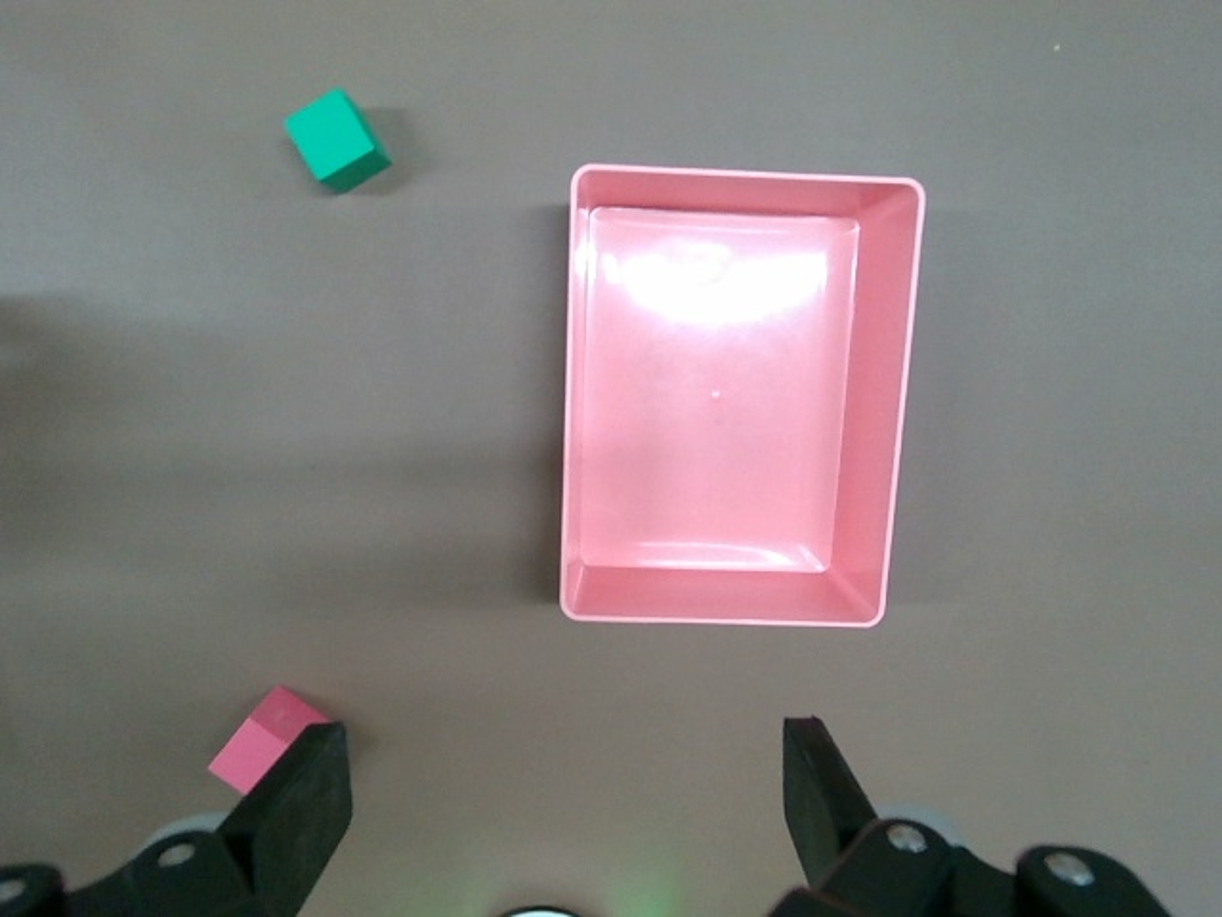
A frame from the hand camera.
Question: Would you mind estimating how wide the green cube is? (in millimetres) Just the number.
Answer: 52

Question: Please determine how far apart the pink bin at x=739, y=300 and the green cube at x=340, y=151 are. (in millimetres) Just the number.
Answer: 322

